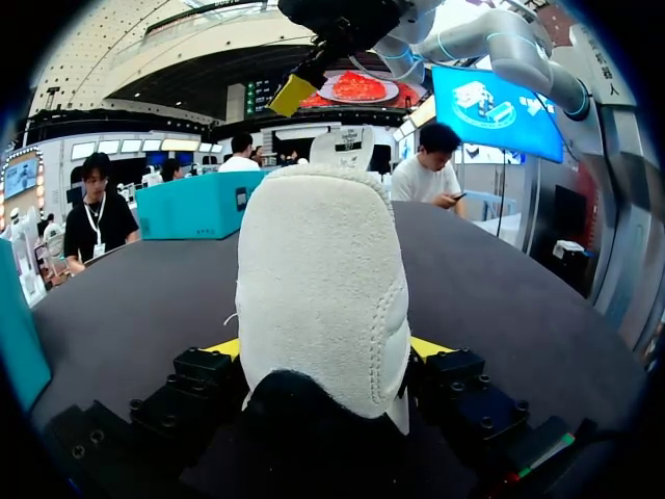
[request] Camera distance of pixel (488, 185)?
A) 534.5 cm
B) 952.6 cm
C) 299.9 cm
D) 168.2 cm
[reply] C) 299.9 cm
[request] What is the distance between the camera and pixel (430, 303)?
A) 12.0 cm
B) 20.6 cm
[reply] B) 20.6 cm
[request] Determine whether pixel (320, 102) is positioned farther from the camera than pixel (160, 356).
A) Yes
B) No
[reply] A) Yes
